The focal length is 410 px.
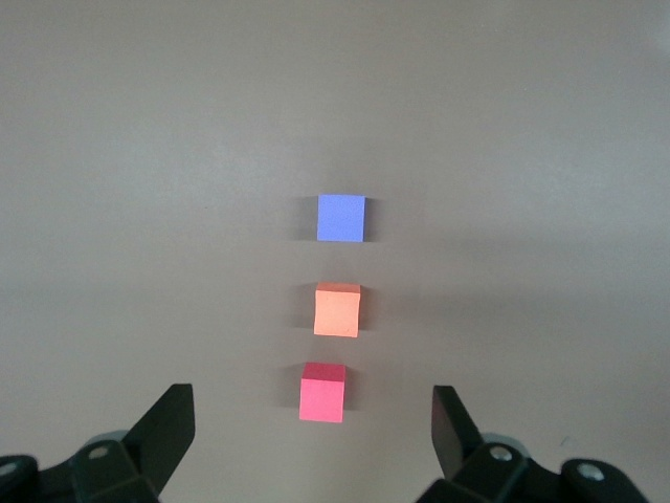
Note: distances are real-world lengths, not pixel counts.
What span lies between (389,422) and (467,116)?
0.47 meters

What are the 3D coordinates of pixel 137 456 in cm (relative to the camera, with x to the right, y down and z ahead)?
(-5.6, 5.6, 11.3)

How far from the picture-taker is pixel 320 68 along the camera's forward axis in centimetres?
56.4

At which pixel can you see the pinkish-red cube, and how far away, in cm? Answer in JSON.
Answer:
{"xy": [321, 392], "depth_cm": 57.1}

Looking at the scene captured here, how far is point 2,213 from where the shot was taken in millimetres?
602

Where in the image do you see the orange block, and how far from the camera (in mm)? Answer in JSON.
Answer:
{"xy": [337, 310], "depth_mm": 549}

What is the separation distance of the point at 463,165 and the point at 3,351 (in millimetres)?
758

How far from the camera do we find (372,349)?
2.021 feet

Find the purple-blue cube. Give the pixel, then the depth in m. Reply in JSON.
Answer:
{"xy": [341, 217], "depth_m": 0.534}

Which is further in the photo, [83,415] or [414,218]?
[83,415]

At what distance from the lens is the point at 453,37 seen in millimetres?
553

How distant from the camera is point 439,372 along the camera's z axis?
24.26 inches

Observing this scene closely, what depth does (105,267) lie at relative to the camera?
2.002ft

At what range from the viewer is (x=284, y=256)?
602mm

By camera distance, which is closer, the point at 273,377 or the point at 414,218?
the point at 414,218

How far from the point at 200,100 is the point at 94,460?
22.14 inches

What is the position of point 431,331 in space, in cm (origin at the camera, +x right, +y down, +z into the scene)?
(14.0, 11.4, 60.9)

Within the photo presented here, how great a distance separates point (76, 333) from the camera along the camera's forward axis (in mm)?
625

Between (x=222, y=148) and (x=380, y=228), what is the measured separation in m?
0.26
